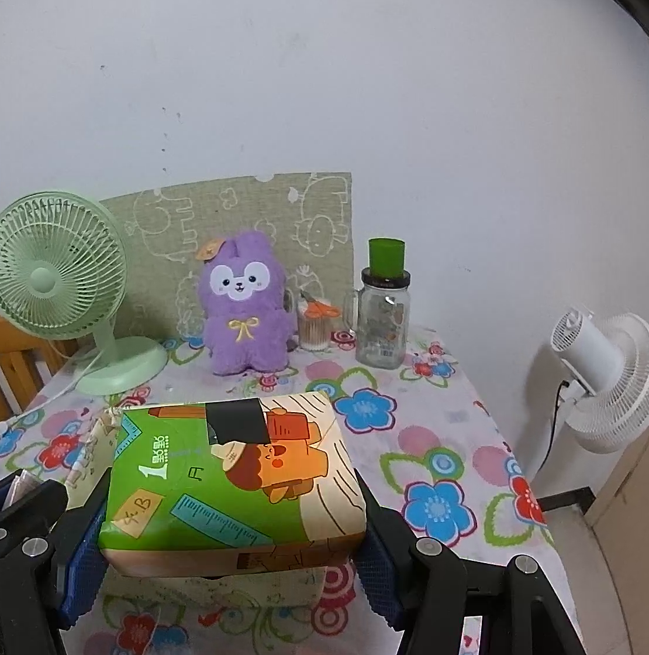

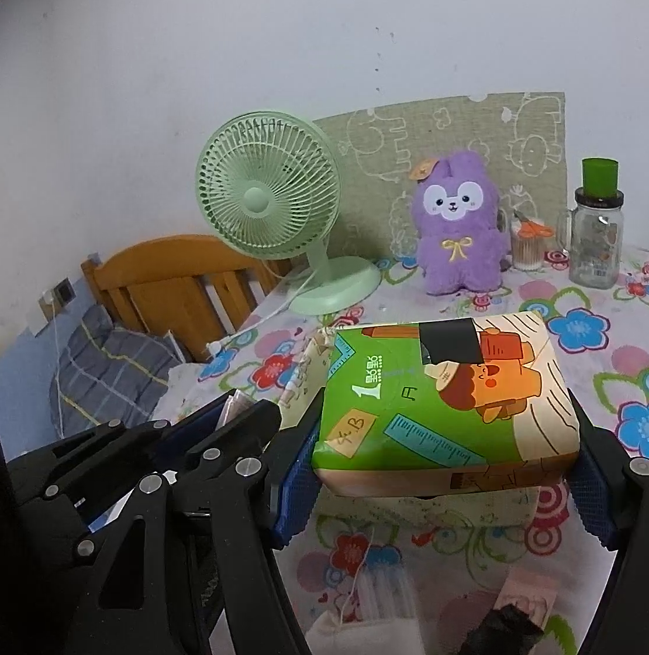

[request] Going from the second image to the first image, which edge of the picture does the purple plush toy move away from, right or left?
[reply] Right.
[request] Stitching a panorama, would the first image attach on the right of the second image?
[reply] Yes.
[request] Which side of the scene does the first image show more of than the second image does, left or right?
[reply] Right.
